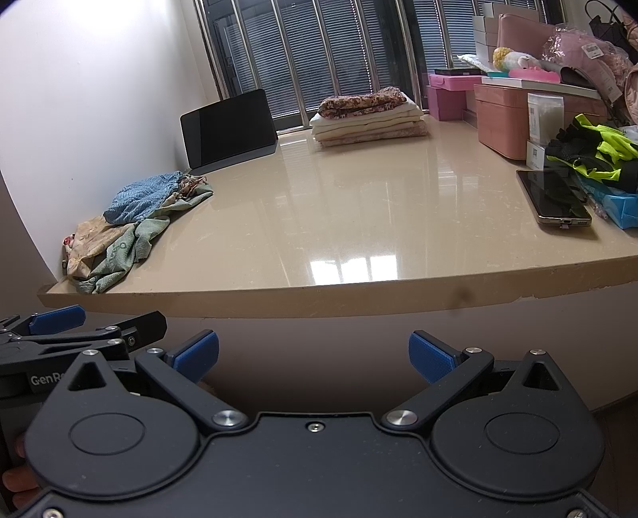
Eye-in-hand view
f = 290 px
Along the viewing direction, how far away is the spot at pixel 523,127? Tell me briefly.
Close to 14.0 inches.
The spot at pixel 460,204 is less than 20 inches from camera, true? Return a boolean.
true
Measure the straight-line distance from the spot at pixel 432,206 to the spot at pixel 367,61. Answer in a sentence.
That's roughly 29.1 inches.
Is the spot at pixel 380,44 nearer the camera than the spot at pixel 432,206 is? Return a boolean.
false
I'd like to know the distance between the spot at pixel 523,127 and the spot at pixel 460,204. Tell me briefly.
Best guess: 8.6 inches.
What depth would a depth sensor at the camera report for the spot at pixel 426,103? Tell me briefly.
Roughly 33.2 inches from the viewpoint.
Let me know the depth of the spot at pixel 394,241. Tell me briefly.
Around 11.8 inches.
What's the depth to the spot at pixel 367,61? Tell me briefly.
Roughly 31.4 inches.
